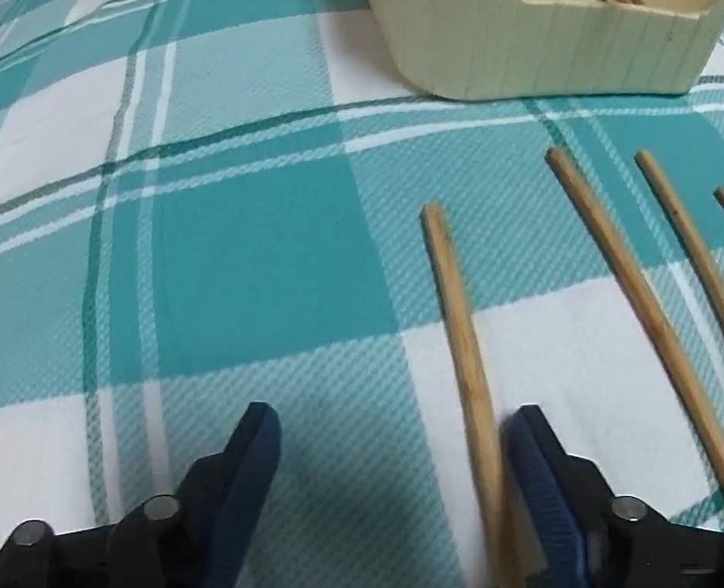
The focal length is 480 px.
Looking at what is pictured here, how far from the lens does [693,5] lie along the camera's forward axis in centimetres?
13.4

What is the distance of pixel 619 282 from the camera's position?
0.441ft

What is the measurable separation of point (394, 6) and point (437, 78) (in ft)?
0.115

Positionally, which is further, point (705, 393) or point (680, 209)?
point (680, 209)

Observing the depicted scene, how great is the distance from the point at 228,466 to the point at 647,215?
0.505 ft

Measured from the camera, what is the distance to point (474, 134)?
164 millimetres

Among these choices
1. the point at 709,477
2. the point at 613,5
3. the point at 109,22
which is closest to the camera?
the point at 709,477

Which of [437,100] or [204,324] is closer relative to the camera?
[204,324]

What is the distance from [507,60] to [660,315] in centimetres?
10.6

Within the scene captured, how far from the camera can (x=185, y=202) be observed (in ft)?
0.519

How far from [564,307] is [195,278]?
0.113 metres

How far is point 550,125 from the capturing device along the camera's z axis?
0.546ft

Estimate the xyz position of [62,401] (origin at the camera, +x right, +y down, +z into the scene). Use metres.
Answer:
(-0.095, 0.033, 0.126)

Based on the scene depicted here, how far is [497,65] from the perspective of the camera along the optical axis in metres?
0.159

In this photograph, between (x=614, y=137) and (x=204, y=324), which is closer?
(x=204, y=324)

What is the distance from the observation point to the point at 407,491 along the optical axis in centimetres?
11.2

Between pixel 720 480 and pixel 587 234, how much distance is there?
0.296 ft

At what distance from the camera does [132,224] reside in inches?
6.12

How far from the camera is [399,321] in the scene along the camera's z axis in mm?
134

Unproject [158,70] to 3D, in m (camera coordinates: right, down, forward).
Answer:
(-0.100, -0.107, 0.198)

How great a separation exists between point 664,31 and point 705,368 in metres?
0.135

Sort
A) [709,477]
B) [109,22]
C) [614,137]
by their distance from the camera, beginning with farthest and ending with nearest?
[109,22]
[614,137]
[709,477]

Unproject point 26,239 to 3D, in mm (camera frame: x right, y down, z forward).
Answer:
(-135, -21, 157)
